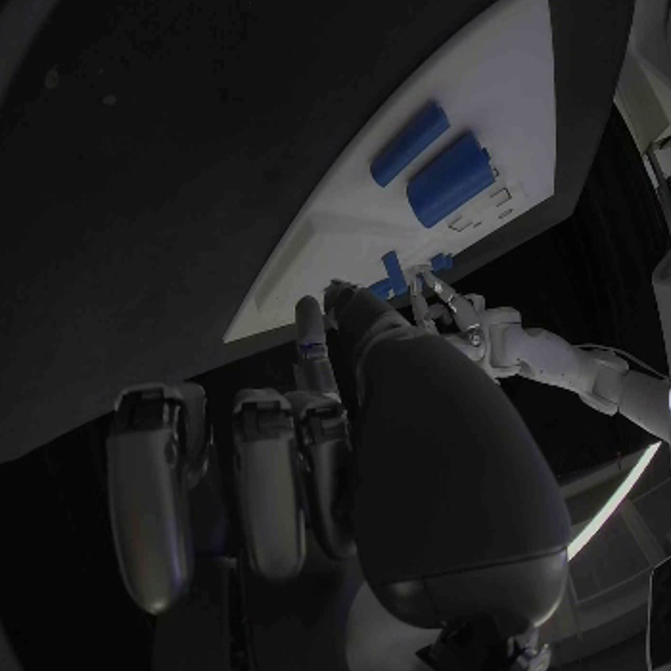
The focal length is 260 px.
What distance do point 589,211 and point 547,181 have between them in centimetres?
132.2

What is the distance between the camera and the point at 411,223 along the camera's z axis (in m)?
0.236

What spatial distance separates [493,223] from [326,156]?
0.310m

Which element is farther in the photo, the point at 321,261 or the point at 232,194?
the point at 321,261

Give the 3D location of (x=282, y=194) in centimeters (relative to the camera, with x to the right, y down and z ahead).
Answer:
(-3.2, -6.7, 14.6)

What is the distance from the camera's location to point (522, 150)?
6.59 inches

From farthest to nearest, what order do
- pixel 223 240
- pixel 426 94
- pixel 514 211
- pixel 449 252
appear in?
pixel 449 252
pixel 514 211
pixel 223 240
pixel 426 94

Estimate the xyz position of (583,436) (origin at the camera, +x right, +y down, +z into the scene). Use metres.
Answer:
(1.401, 0.435, 0.979)

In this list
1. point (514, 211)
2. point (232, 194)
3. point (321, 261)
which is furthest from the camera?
point (514, 211)

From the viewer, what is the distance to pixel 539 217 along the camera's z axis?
1.342 feet

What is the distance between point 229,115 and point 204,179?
0.031 metres

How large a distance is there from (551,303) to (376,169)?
4.479 ft

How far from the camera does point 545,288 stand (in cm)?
100.5

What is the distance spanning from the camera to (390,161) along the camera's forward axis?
12.7cm

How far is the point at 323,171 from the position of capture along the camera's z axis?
0.465ft

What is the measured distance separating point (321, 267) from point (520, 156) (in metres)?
0.201

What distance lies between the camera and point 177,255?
14.7 centimetres

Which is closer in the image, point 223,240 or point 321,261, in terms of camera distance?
point 223,240

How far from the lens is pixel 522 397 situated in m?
1.126

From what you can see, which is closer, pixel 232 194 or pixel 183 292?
pixel 232 194

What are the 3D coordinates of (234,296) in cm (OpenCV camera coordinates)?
(-9.4, -3.0, 23.4)

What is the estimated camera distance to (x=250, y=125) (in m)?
0.096

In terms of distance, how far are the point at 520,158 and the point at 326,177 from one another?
0.608 ft
